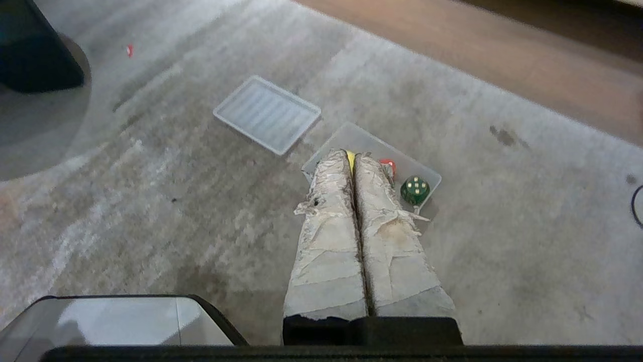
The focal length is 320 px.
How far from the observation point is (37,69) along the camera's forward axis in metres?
0.97

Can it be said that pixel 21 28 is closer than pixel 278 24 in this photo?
Yes

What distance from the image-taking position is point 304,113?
2.980 ft

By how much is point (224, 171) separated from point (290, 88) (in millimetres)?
320

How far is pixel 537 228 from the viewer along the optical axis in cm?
70.6

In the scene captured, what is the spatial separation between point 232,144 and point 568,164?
847 mm

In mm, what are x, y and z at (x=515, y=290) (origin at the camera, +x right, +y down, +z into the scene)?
(389, 218, 647)

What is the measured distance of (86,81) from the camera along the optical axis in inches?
41.71

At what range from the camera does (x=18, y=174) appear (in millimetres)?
890

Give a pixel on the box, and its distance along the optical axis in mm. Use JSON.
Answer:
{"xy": [426, 173], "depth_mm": 733}

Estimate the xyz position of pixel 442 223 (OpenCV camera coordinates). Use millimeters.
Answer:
(270, 92, 724)

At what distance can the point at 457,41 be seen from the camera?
3.322ft

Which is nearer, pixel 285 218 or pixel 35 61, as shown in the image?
pixel 285 218

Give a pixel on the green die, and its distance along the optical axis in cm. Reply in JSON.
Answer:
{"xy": [414, 190], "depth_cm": 71.0}

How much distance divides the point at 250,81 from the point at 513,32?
843 mm

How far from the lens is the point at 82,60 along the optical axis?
1115 mm

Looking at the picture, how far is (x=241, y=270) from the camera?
0.71 meters

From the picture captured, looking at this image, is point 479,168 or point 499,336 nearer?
point 499,336

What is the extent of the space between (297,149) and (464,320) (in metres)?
0.54
